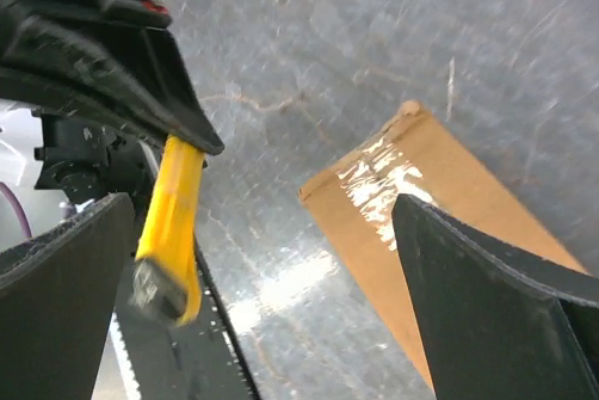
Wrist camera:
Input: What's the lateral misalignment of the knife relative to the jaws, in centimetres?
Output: left 4.2
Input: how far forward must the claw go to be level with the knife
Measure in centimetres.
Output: 2.8
